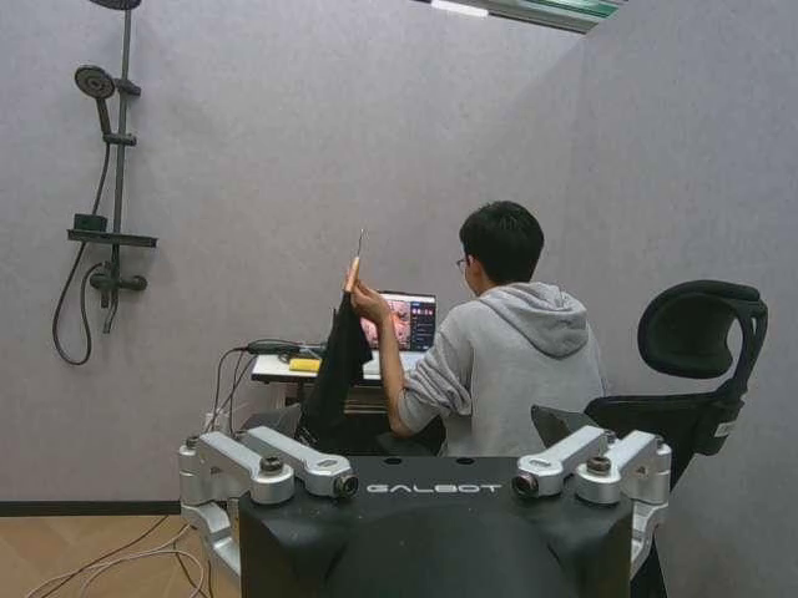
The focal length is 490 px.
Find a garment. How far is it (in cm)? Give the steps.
Position in the image: (514, 349)
Opposite edges: (445, 427), (580, 304)
Size in pixels = sqrt((580 - 445)^2 + (427 - 304)^2) = 183 px
True size ≈ 40.2 cm
Depth = focal length * true size / size in pixels = 490 * 40.2 / 183 = 107.6 cm
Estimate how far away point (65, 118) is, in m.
1.779
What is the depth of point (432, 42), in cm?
199.1
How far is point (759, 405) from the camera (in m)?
1.216
